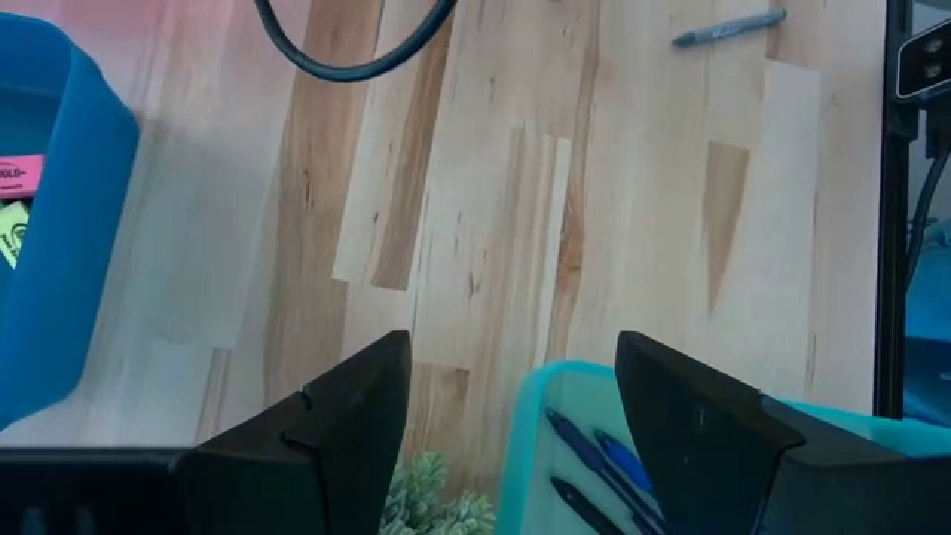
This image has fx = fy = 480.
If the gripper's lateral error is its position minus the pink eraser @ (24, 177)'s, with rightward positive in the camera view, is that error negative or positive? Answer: positive
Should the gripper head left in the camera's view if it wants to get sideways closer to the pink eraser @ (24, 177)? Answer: yes
